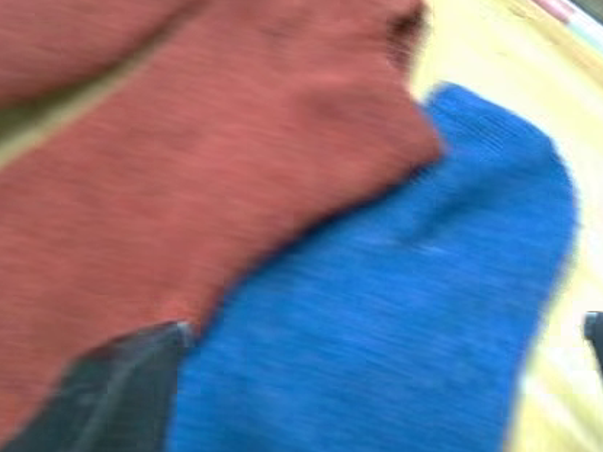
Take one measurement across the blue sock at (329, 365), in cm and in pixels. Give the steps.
Actual size ≈ 7.2 cm
Edge pixels: (208, 333), (510, 415)
Size in the image = √((510 − 208)² + (415 − 333)²) = 313 px
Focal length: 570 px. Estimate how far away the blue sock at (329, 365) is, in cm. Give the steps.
Distance = focal length × actual size ÷ size in the image = 570 × 7.2 ÷ 313 = 13.1 cm
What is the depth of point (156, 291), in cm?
14.2
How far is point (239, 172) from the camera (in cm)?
15.3
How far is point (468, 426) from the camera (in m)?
0.125
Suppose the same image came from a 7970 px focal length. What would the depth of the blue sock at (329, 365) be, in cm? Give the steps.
Distance = focal length × actual size ÷ size in the image = 7970 × 7.2 ÷ 313 = 183.3 cm
